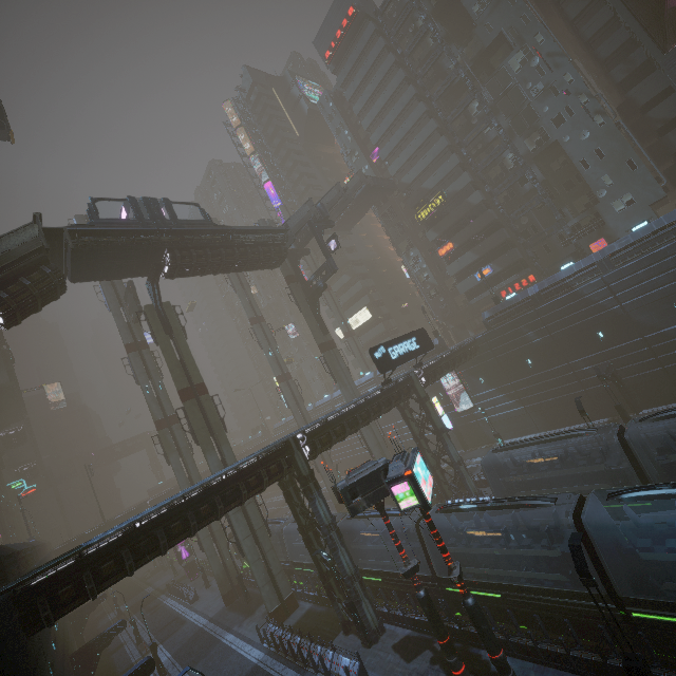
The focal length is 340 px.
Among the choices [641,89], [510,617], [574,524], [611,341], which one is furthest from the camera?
[641,89]

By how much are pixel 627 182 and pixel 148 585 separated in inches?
3355

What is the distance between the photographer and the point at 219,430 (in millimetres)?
28031

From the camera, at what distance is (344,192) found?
4416cm

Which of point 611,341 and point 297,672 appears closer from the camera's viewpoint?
point 297,672

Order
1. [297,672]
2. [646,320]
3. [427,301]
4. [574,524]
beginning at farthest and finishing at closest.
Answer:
1. [427,301]
2. [646,320]
3. [297,672]
4. [574,524]

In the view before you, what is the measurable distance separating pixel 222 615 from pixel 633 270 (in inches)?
1850

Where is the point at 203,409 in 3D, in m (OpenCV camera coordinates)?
(-11.11, 5.88, 27.88)

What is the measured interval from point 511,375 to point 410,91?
4071cm

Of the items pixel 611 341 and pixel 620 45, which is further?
pixel 620 45

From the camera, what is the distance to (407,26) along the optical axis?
158 ft

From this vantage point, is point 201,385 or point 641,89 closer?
point 201,385

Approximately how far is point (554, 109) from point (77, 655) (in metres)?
68.0

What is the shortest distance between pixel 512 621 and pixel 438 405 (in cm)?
1716

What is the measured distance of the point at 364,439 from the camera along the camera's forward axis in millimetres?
36406

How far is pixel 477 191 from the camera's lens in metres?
43.9

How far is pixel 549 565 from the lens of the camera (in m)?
15.4

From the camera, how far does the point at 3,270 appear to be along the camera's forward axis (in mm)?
19891

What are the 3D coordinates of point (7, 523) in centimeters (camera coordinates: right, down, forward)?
(-5991, 3364, 6134)

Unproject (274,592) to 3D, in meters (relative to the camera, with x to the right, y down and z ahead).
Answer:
(-4.80, 19.07, 25.38)

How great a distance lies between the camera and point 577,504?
13758mm

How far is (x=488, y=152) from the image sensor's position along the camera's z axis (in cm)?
4559

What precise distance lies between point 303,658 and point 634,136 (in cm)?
5356
